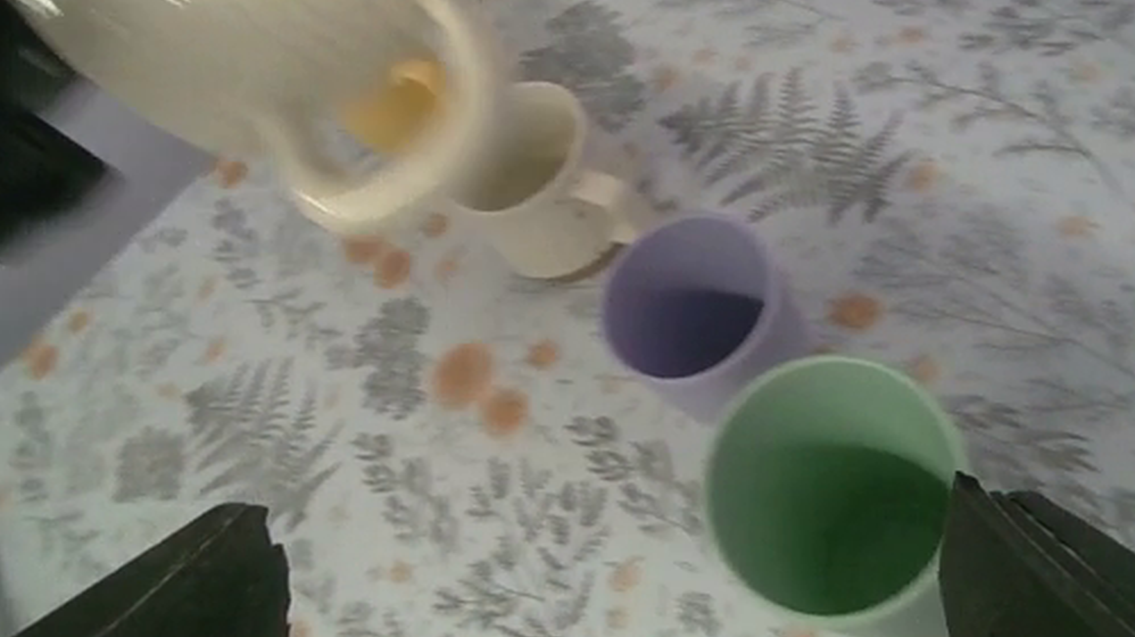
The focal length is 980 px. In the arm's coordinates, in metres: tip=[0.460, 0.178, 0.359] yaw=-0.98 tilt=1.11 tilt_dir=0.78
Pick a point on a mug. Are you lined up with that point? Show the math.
Mug: at (551, 203)
Where the gripper would land if it went straight down: below the image
Gap right in the image ≈ -0.155 m
Gap up in the image ≈ 0.274 m
Image right, in the arm's axes = (cos(yaw), sin(yaw)) = (cos(-0.98), sin(-0.98)) = (0.557, -0.830)
Image up, in the arm's axes = (-sin(yaw), cos(yaw)) = (0.830, 0.557)
Move = gap right × image right + gap up × image up = -0.155 × (0.557, -0.830) + 0.274 × (0.830, 0.557) = (0.141, 0.281) m
Goal = tip + move = (0.460, 0.178) + (0.141, 0.281) = (0.601, 0.459) m
Length of the move = √(0.141² + 0.281²) = 0.314 m
Lined up (within 0.02 m)? 0.314 ≥ 0.02, so no
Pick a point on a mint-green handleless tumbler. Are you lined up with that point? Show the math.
Mint-green handleless tumbler: at (833, 469)
Where the gripper would land if it went straight down: below the image
Gap right in the image ≈ -0.029 m
Gap up in the image ≈ 0.116 m
Image right, in the arm's axes = (cos(yaw), sin(yaw)) = (cos(-0.98), sin(-0.98)) = (0.557, -0.830)
Image up, in the arm's axes = (-sin(yaw), cos(yaw)) = (0.830, 0.557)
Move = gap right × image right + gap up × image up = -0.029 × (0.557, -0.830) + 0.116 × (0.830, 0.557) = (0.080, 0.089) m
Goal = tip + move = (0.460, 0.178) + (0.080, 0.089) = (0.540, 0.267) m
Length of the move = √(0.080² + 0.089²) = 0.120 m
Lined up (within 0.02 m)? 0.120 ≥ 0.02, so no
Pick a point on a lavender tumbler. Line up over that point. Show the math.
Lavender tumbler: at (706, 328)
Where the gripper would land if it went straight down: below the image
Gap right in the image ≈ -0.084 m
Gap up in the image ≈ 0.200 m
Image right, in the arm's axes = (cos(yaw), sin(yaw)) = (cos(-0.98), sin(-0.98)) = (0.557, -0.830)
Image up, in the arm's axes = (-sin(yaw), cos(yaw)) = (0.830, 0.557)
Move = gap right × image right + gap up × image up = -0.084 × (0.557, -0.830) + 0.200 × (0.830, 0.557) = (0.119, 0.181) m
Goal = tip + move = (0.460, 0.178) + (0.119, 0.181) = (0.579, 0.359) m
Length of the move = √(0.119² + 0.181²) = 0.217 m
Lined up before the move (within 0.02 m)? 0.217 ≥ 0.02, so no
